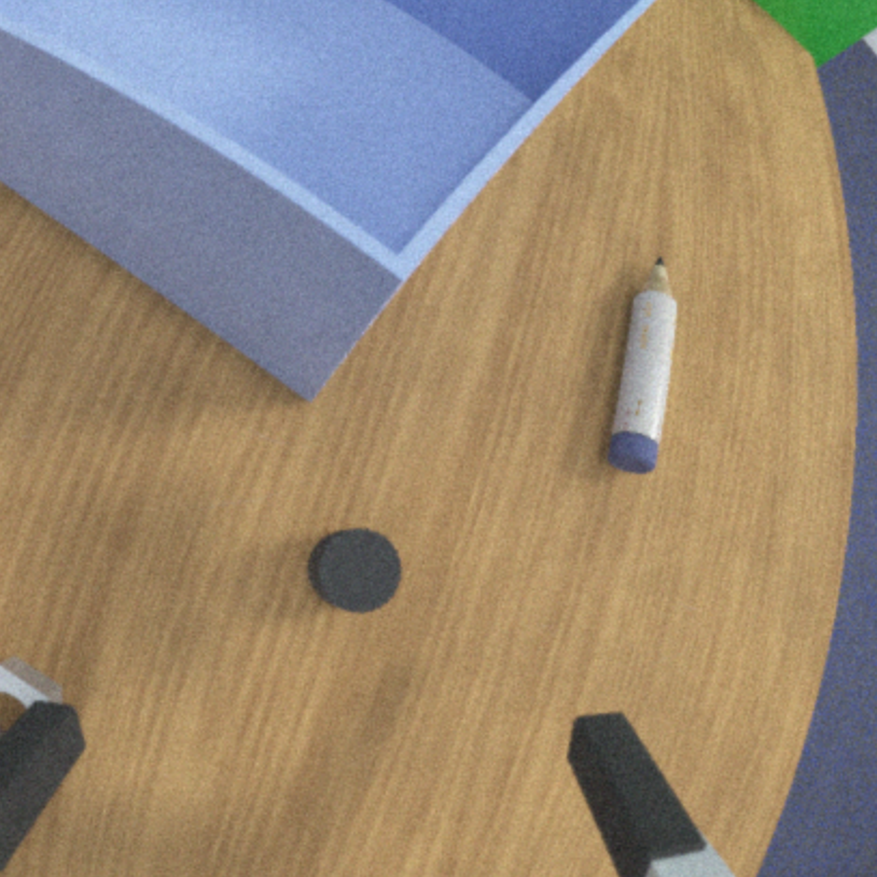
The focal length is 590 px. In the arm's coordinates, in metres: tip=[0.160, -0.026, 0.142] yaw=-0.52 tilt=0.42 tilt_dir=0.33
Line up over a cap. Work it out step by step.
Cap: pixel (354, 569)
Going straight down, the gripper lands at: (268, 663)
Offset right in the image ≈ 0.020 m
Offset up in the image ≈ 0.025 m
Image right, in the arm's axes = (cos(yaw), sin(yaw)) = (cos(-0.52), sin(-0.52)) = (0.868, -0.497)
Image up, in the arm's axes = (-sin(yaw), cos(yaw)) = (0.497, 0.868)
Move = offset right × image right + offset up × image up = 0.020 × (0.868, -0.497) + 0.025 × (0.497, 0.868) = (0.030, 0.012) m
Goal = tip + move = (0.160, -0.026) + (0.030, 0.012) = (0.190, -0.014) m
Distance to move = √(0.030² + 0.012²) = 0.032 m
Lined up before the move (within 0.02 m)? 0.032 ≥ 0.02, so no
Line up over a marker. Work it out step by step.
Marker: pixel (645, 376)
Going straight down, the gripper lands at: (268, 663)
Offset right in the image ≈ 0.117 m
Offset up in the image ≈ 0.085 m
Image right, in the arm's axes = (cos(yaw), sin(yaw)) = (cos(-0.52), sin(-0.52)) = (0.868, -0.497)
Image up, in the arm's axes = (-sin(yaw), cos(yaw)) = (0.497, 0.868)
Move = offset right × image right + offset up × image up = 0.117 × (0.868, -0.497) + 0.085 × (0.497, 0.868) = (0.144, 0.016) m
Goal = tip + move = (0.160, -0.026) + (0.144, 0.016) = (0.304, -0.010) m
Distance to move = √(0.144² + 0.016²) = 0.145 m
Lined up before the move (within 0.02 m)? 0.145 ≥ 0.02, so no
